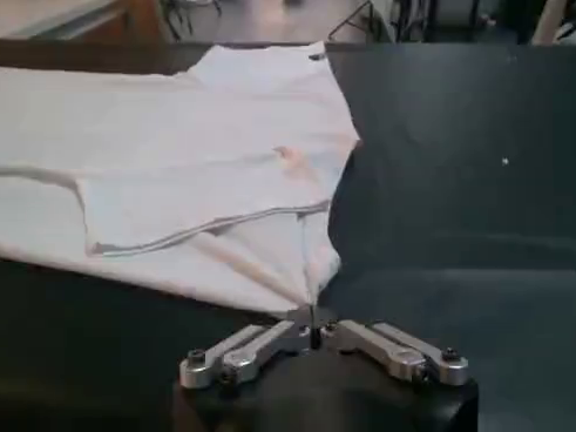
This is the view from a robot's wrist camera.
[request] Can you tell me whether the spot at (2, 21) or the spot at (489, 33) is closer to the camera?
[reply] spot at (2, 21)
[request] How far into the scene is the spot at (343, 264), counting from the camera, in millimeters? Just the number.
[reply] 259
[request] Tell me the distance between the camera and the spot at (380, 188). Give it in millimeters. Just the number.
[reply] 321
